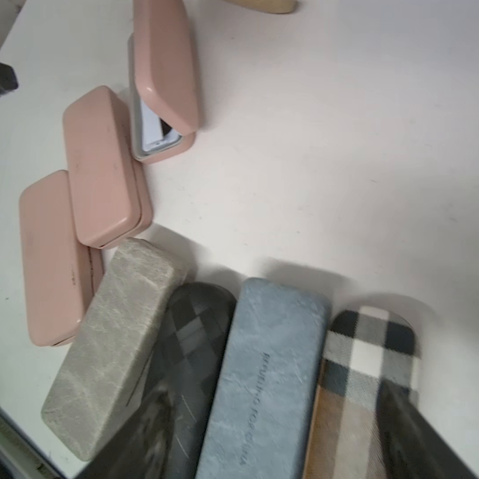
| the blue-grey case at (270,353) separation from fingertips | 12 cm |
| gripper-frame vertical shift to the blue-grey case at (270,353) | down by 8 cm |
